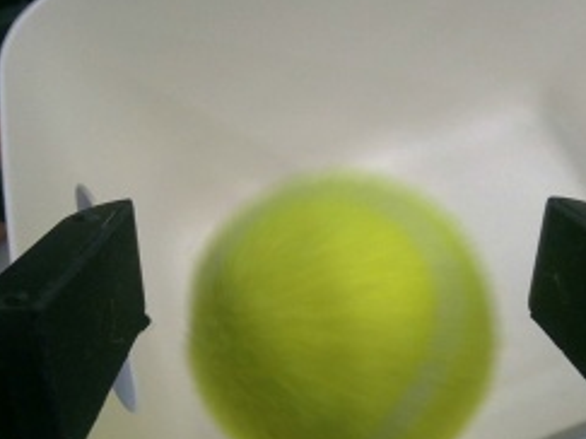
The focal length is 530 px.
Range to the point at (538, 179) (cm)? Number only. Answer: 28.5
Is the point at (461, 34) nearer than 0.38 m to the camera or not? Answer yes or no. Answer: Yes.
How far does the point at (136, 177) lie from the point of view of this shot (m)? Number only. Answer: 0.232
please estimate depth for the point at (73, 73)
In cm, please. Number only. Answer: 19.1
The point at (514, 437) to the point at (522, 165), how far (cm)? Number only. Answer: 14.6
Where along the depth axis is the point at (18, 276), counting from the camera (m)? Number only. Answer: 0.075
